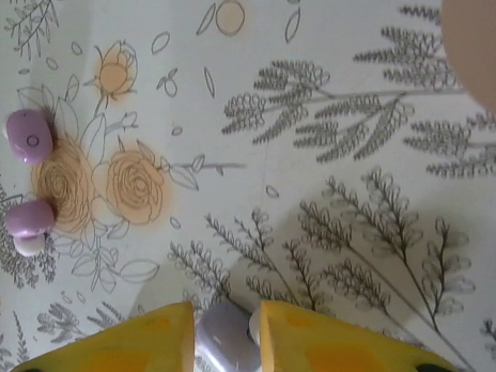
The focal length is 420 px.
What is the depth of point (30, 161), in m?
0.157
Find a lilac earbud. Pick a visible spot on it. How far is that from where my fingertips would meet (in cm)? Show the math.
Where the fingertips would meet: pixel (227, 322), depth ≈ 9.3 cm
Lilac earbud: pixel (28, 132), depth ≈ 15.5 cm
Ahead = object depth − fingertip depth = 15.5 − 9.3 = 6.2 cm
Right of the fingertips ≈ -7.4 cm
Down from the fingertips ≈ -4.7 cm
Total distance = √(ahead² + right² + down²) = √(6.2² + (-7.4)² + (-4.7)²) = 10.7 cm
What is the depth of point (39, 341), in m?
0.196
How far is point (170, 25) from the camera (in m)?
0.125
